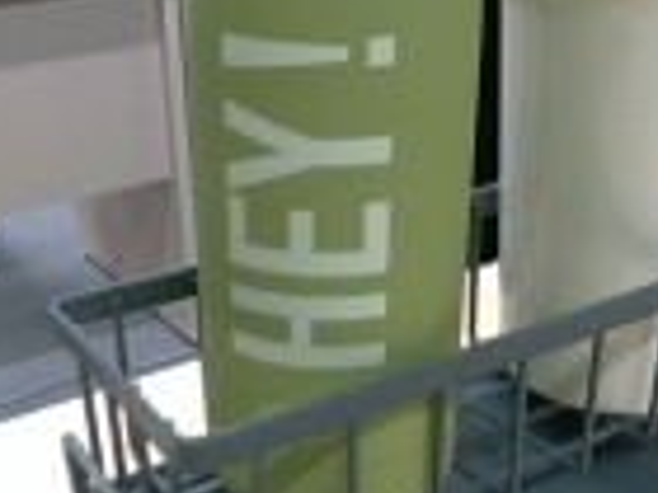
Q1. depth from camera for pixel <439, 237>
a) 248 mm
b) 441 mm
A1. a

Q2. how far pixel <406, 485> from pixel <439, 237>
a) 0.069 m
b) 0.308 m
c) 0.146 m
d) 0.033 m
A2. a

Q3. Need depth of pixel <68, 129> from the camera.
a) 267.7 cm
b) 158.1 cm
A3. b

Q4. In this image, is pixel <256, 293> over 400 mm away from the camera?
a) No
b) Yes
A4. a

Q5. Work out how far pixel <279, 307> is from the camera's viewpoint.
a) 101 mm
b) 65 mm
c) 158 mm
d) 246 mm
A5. d

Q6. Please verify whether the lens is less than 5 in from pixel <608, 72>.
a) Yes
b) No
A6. b

